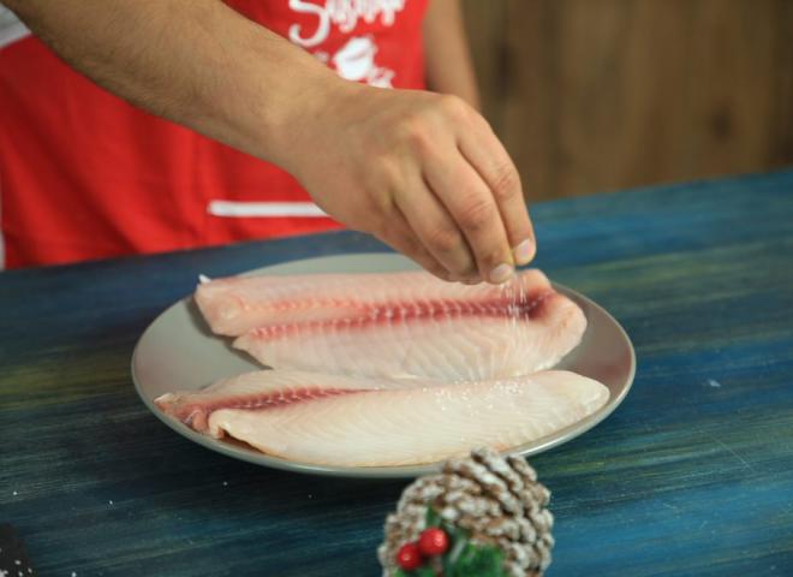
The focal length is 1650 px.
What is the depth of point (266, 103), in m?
0.891
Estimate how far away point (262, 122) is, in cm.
89.1
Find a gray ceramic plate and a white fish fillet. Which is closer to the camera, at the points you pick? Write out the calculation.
Gray ceramic plate: pixel (215, 358), depth ≈ 93.8 cm
White fish fillet: pixel (383, 414), depth ≈ 84.0 cm
Compare the depths: 84.0 < 93.8
Answer: white fish fillet
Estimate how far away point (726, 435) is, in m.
0.864
